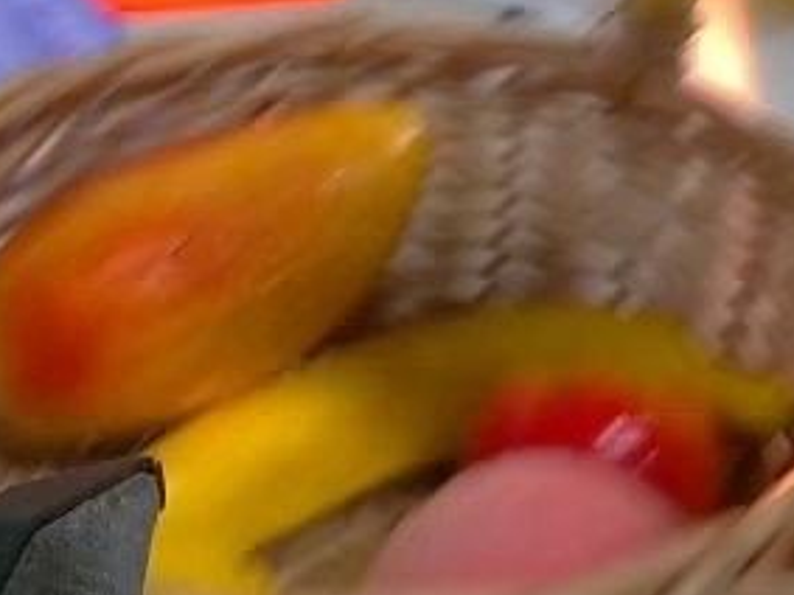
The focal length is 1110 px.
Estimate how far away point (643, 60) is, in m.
0.246
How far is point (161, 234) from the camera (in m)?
0.240
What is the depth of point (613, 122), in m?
0.258
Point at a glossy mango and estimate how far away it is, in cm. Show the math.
Position in the image: (183, 276)
Opposite edges: (162, 155), (246, 388)
Apparent span = √((246 − 162)² + (388 − 155)²) = 248 px
Actual span ≈ 5.6 cm
Depth = focal length × actual span ÷ apparent span = 1110 × 5.6 ÷ 248 = 25.1 cm
